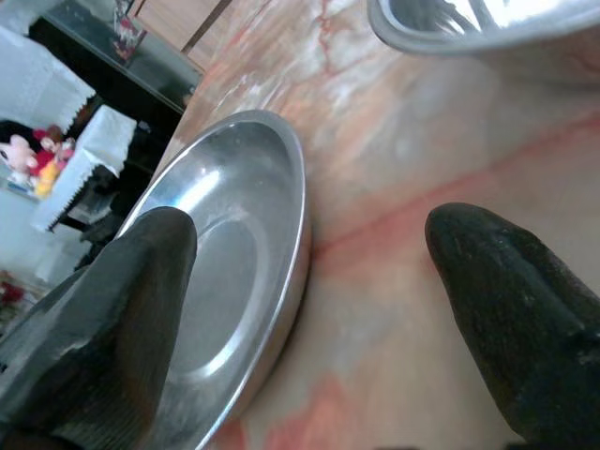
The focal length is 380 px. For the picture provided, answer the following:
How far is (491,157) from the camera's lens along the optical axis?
122mm

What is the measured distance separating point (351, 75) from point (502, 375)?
0.201m

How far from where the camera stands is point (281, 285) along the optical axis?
137mm

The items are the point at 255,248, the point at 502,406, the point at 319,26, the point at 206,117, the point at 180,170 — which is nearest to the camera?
the point at 502,406

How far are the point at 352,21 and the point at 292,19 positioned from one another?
0.156 metres

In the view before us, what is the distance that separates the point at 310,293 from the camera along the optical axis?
0.156 metres

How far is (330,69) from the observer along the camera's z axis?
26.0 centimetres

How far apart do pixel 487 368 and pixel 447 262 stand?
2.4cm

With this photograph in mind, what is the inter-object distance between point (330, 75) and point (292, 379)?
196 millimetres

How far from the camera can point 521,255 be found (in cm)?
6.8

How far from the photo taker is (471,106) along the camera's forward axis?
0.138m

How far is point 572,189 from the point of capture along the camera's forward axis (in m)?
0.097

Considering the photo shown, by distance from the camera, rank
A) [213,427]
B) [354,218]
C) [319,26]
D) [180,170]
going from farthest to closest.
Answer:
[319,26]
[180,170]
[354,218]
[213,427]

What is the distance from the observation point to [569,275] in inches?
2.51

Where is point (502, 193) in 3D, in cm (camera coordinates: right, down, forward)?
(6.2, -0.8, 11.3)

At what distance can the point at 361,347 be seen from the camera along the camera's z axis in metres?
0.124

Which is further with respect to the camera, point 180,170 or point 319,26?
point 319,26

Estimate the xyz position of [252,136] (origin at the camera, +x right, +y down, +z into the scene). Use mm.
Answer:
(-27, -49, 223)

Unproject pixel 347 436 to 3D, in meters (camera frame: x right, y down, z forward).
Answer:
(0.015, 0.065, 0.112)

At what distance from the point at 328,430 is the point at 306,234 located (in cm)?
7.0

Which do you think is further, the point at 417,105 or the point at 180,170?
the point at 180,170

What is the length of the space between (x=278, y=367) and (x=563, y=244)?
0.352 feet
